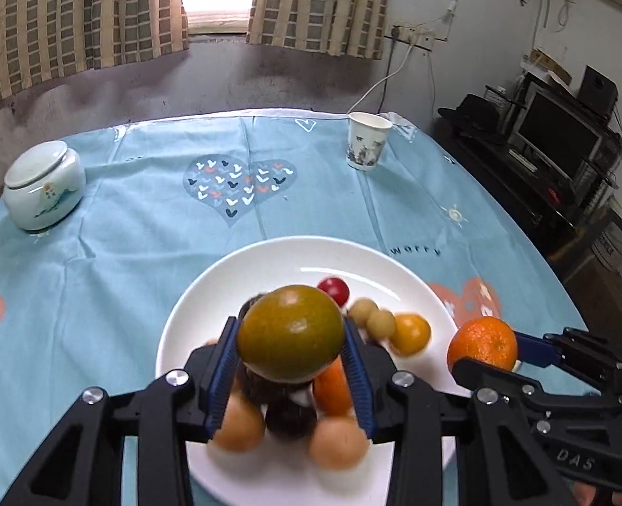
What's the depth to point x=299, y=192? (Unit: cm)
Approximately 39.2 cm.

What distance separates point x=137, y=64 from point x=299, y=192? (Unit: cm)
Estimated: 82.2 cm.

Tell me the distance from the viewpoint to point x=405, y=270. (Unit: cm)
Maybe 27.9 cm.

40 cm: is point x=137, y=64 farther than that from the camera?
yes

